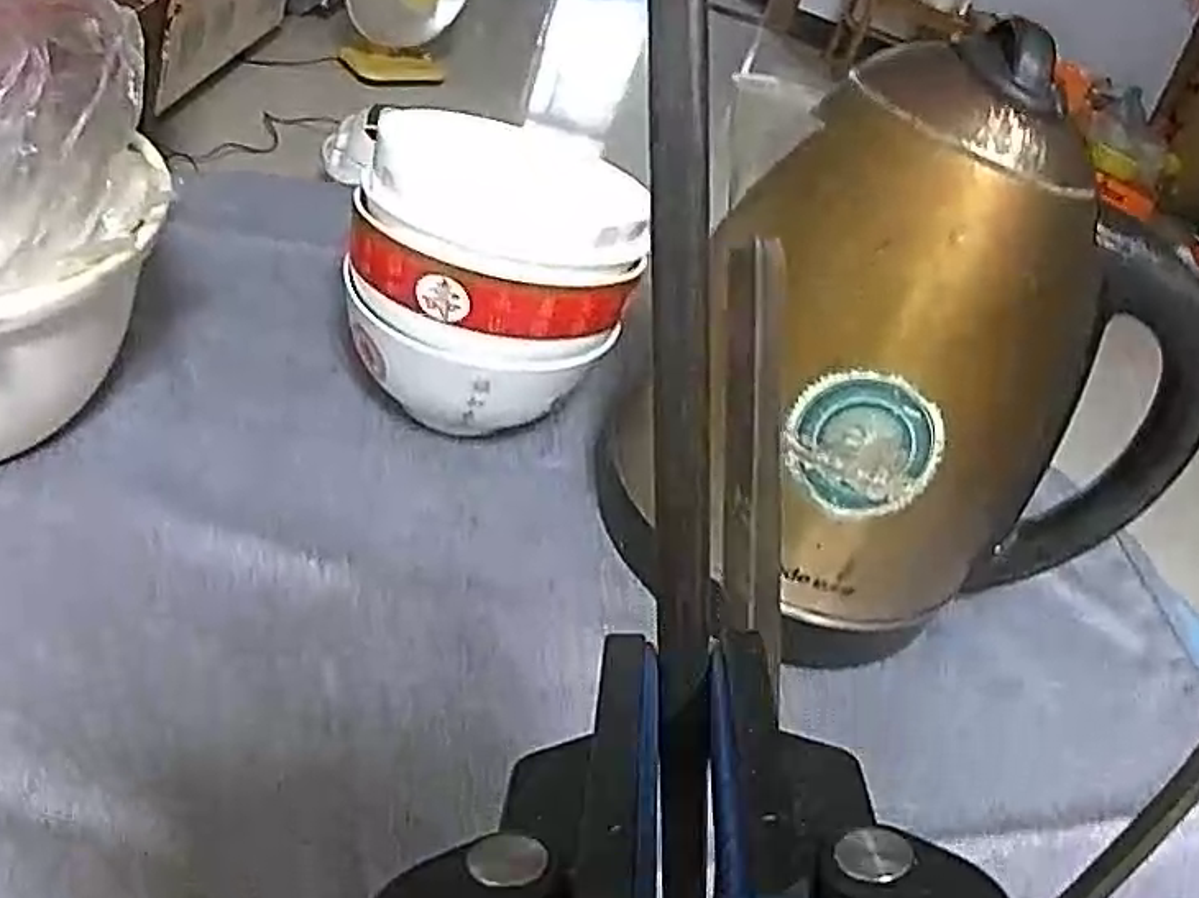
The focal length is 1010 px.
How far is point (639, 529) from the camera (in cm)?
37.2
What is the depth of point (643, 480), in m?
0.369
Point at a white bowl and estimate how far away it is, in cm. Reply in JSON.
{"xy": [452, 391], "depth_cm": 37.1}
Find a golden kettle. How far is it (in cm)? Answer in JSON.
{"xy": [963, 273], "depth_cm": 30.2}
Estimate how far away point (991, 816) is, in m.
0.335
